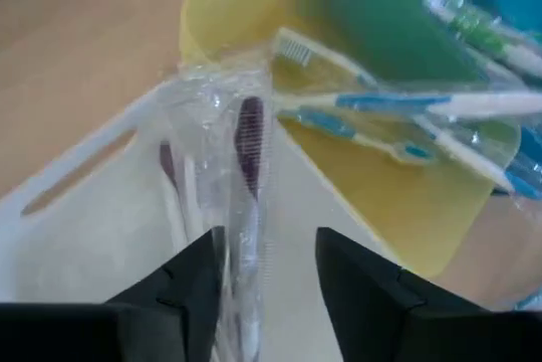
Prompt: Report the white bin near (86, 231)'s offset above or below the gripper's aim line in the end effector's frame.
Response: 3.1cm down

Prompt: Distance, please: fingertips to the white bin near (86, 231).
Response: approx. 11.8cm

